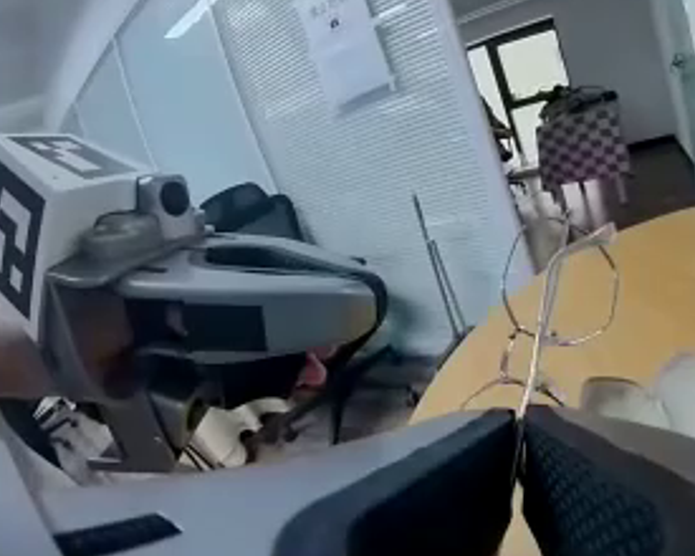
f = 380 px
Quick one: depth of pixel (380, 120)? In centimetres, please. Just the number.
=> 143.4
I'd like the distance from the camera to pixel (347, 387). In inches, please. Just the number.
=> 73.0
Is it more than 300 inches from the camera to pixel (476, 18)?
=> no
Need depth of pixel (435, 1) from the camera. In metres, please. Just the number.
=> 1.077
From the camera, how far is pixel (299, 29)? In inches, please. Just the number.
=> 57.2
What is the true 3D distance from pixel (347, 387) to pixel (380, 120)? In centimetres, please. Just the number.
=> 118.7
